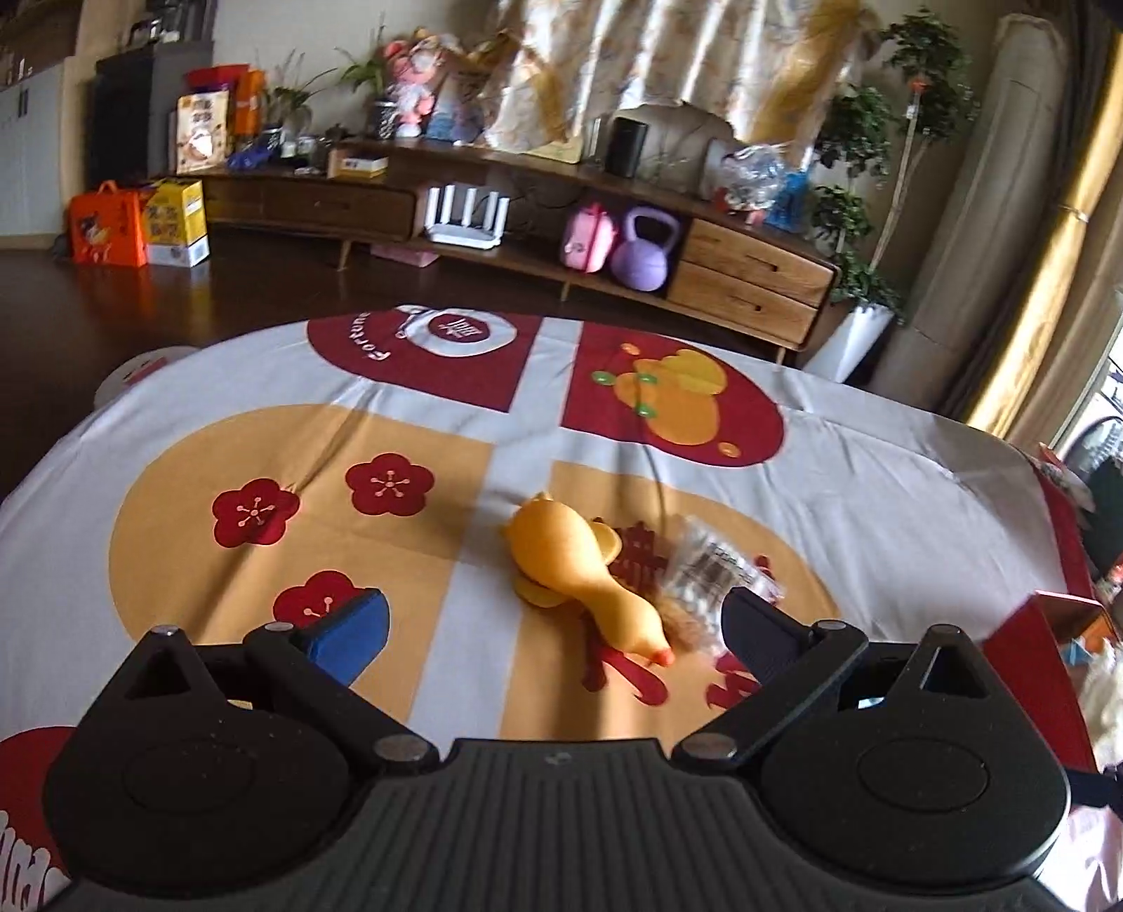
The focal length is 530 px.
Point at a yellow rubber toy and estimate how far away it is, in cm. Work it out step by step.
Pixel: (559, 552)
Opposite edges: (505, 530), (657, 611)
Span in pixels = √((657 - 505)² + (611 - 530)²) = 172 px
True span ≈ 8.9 cm
Depth = focal length · true span / span in pixels = 530 · 8.9 / 172 = 27.4 cm
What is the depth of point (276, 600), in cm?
23.0
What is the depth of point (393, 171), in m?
1.488
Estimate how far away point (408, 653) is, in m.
0.230
